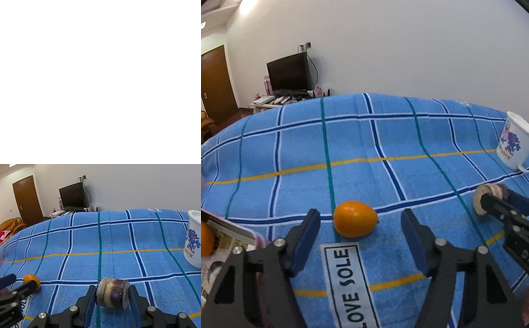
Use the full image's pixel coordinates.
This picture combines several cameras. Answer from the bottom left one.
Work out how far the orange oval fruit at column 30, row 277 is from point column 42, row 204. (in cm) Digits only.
417.1

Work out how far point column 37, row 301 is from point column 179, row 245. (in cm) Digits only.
33.0

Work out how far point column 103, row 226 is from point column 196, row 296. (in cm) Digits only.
24.1

